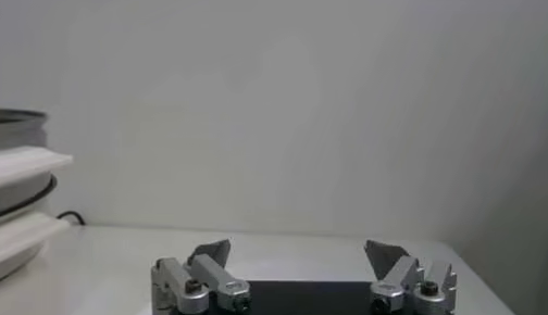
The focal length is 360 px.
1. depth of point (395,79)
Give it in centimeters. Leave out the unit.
56
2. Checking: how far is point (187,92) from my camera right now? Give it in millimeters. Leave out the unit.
591
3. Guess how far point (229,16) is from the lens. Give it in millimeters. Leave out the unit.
563
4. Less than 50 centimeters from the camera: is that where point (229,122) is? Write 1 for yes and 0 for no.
0
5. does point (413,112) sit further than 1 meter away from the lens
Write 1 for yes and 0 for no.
0
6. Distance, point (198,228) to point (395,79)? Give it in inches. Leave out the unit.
16
